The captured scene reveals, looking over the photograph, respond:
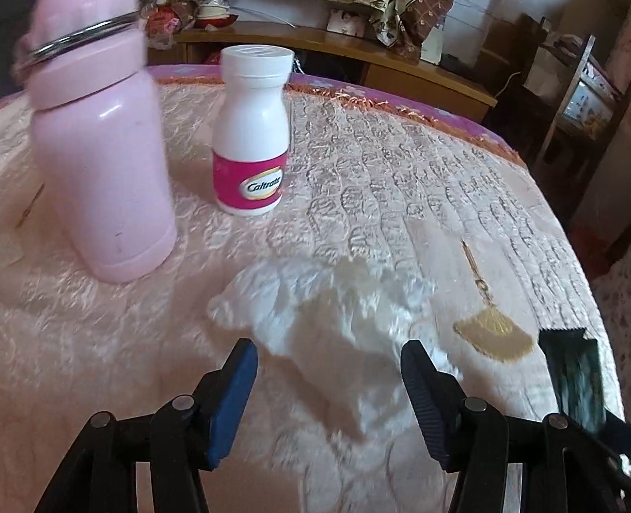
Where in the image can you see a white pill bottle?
(252, 133)

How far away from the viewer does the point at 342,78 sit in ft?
3.50

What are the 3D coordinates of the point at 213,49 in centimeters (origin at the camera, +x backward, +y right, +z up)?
(-96.0, -42.4, 85.5)

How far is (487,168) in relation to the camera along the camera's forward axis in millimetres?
332

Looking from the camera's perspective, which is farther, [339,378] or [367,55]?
[367,55]

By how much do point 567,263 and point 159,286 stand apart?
380 mm

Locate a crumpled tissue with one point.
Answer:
[333,307]

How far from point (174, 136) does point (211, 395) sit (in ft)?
0.85

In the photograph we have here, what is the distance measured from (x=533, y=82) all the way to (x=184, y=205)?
1442 mm

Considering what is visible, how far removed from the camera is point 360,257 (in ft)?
0.63

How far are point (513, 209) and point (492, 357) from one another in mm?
201

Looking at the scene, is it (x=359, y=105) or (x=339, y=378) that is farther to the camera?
(x=359, y=105)

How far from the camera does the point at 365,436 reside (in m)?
0.12

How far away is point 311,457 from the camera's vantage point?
0.367ft

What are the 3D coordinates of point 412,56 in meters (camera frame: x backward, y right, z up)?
(-0.988, 0.385, 0.834)

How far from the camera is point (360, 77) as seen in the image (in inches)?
39.97

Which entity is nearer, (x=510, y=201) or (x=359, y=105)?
(x=510, y=201)

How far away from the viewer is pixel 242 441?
0.11 m

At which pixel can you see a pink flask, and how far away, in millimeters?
(99,152), 91 millimeters

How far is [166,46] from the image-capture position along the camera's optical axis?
82.5 centimetres
